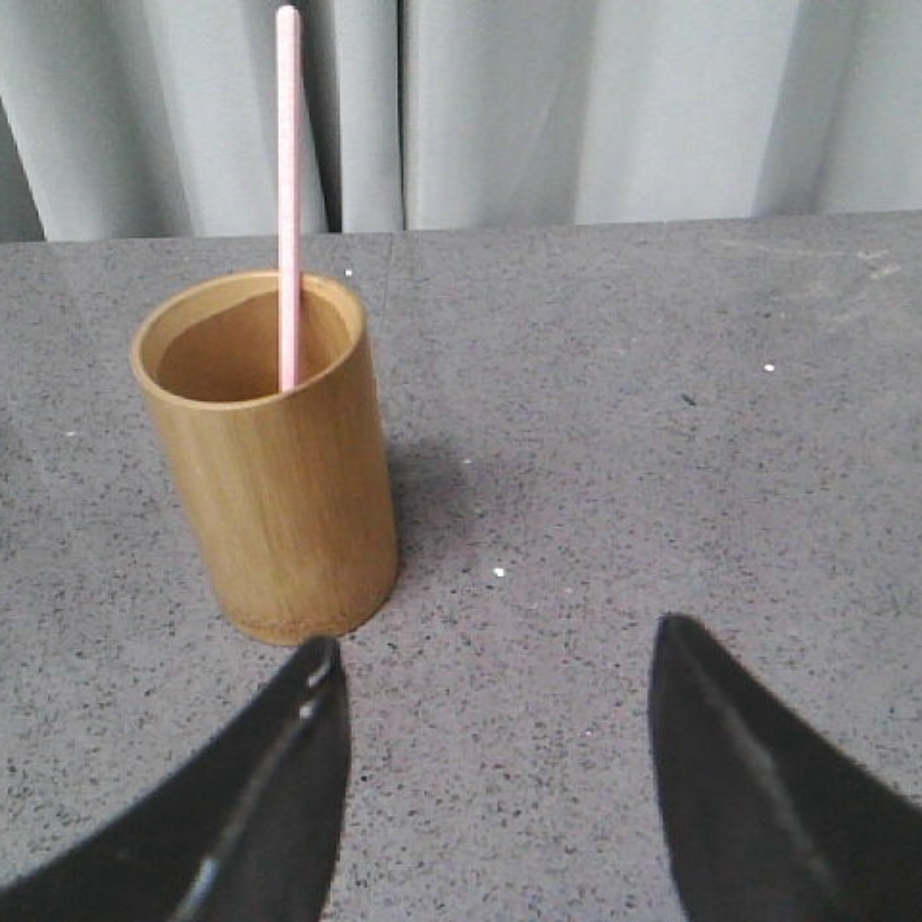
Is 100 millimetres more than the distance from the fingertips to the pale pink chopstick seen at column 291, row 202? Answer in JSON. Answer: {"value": false}
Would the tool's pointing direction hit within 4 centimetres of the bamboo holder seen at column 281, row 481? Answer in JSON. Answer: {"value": false}
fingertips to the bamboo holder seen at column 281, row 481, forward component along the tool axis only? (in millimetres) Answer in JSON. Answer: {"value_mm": 196}
